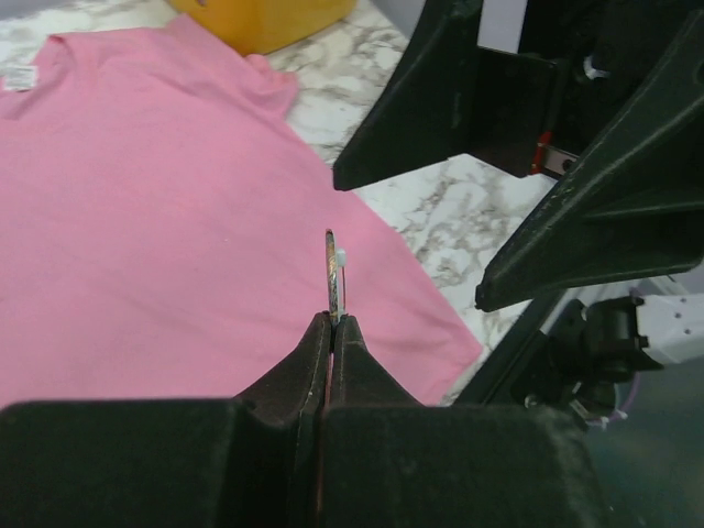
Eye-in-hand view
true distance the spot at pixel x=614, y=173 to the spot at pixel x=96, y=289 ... 46.4 cm.
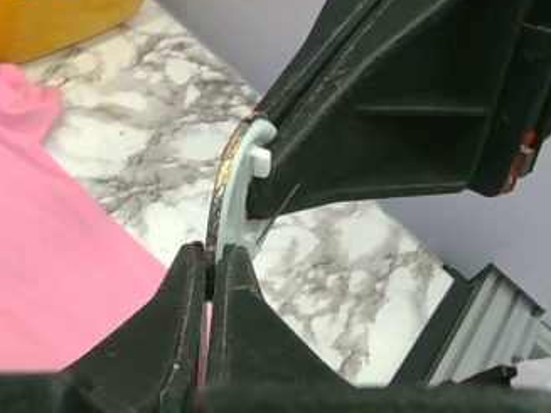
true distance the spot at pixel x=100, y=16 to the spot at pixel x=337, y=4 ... 65.1 cm.
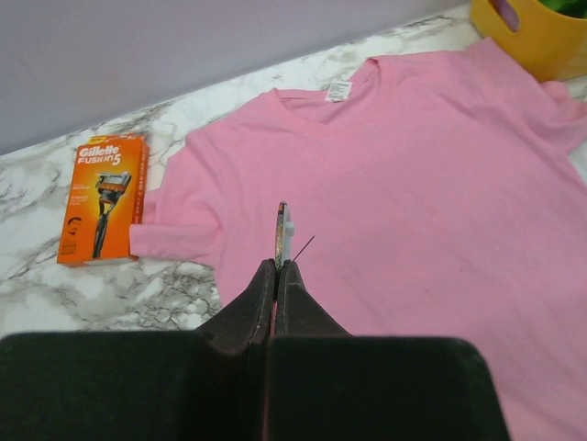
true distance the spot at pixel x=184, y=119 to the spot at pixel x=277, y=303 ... 50.7 cm.
